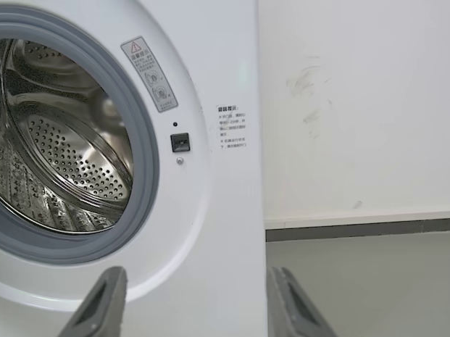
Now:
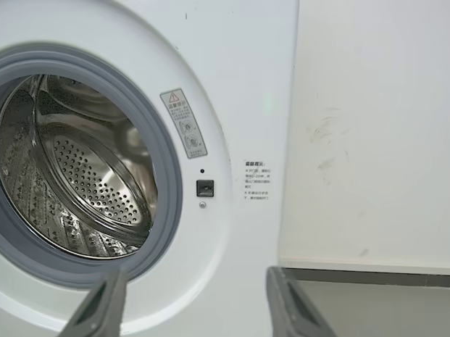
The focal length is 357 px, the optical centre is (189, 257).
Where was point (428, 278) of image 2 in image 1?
[424, 224]
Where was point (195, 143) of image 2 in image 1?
[164, 95]
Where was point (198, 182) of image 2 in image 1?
[173, 137]
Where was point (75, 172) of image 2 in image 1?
[54, 152]
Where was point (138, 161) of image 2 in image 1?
[117, 133]
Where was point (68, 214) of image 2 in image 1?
[52, 196]
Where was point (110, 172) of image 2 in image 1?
[90, 149]
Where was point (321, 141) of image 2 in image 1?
[303, 93]
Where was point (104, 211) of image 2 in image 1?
[89, 190]
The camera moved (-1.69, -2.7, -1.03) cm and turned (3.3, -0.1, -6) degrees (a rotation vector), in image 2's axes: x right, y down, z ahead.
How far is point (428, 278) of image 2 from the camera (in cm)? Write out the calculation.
Match in image 1: (424, 224)
Lens distortion: small
Corrected for the turn = (424, 224) rotated by (-3.3, 0.1, 6) degrees = (426, 269)
Parallax in y = 269 - 278 = -9 px, too small to triangulate
Depth ~ 105.8 cm
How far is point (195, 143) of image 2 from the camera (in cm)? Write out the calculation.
Match in image 1: (164, 95)
Lens distortion: small
Corrected for the turn = (164, 95) rotated by (-3.3, 0.1, 6) degrees = (181, 118)
Parallax in y = 118 - 143 = -25 px
Pixels from centre = 118 - 257 = -139 px
Depth = (focal length * move down - pixels from centre * move ahead) / parallax = (357 * (-2.7) - (-139) * (-1.03)) / (-25) = (-963.9 - 143.17) / (-25) = -1107.07 / (-25) = 44.3 cm
